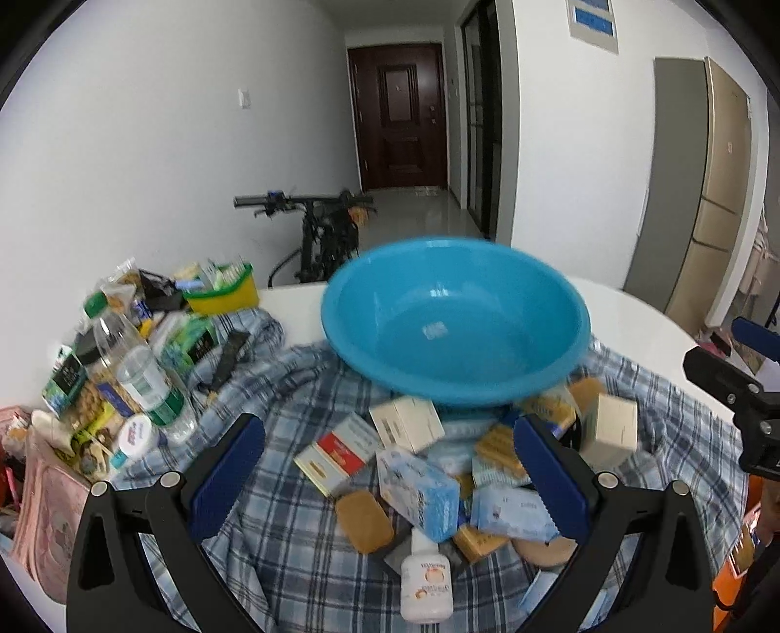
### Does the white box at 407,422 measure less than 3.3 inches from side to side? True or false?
true

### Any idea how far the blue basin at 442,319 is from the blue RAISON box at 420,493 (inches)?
12.3 inches

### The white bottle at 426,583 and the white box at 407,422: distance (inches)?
5.7 inches

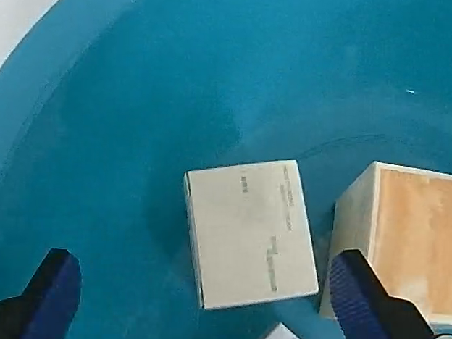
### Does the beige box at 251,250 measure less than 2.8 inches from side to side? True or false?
true

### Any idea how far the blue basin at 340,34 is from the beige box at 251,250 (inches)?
4.5 inches

